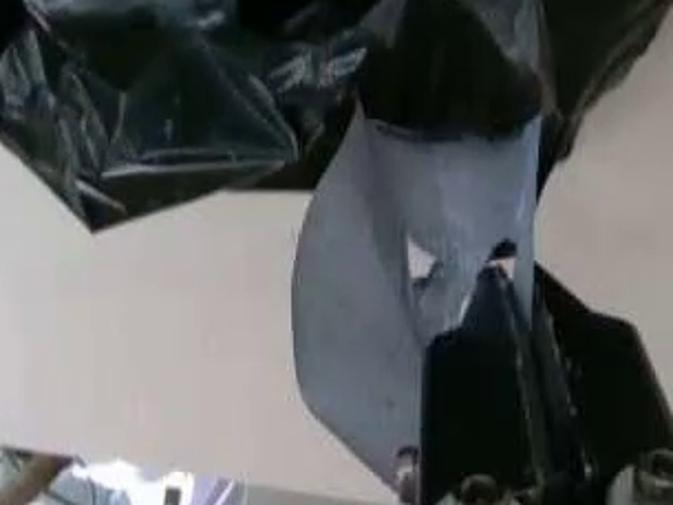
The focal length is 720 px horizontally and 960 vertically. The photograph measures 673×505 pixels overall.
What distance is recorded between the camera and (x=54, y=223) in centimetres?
52.0

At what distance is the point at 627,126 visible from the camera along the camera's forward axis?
0.429 meters

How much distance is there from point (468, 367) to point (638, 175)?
390 millimetres

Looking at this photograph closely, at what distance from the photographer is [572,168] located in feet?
1.488

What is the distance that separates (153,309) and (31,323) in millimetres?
96

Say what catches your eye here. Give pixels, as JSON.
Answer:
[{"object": "grey strip", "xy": [378, 263]}]

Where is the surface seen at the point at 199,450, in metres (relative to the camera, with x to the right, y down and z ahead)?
(-0.125, 0.140, 0.688)

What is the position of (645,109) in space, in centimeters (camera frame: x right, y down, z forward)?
(18.9, -6.6, 42.1)

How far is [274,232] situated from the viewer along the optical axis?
0.509 m

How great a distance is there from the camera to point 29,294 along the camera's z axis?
563mm

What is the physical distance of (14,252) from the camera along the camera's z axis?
21.17 inches

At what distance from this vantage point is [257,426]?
661 millimetres

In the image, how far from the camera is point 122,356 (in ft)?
1.981

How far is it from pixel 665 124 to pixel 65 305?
441 mm
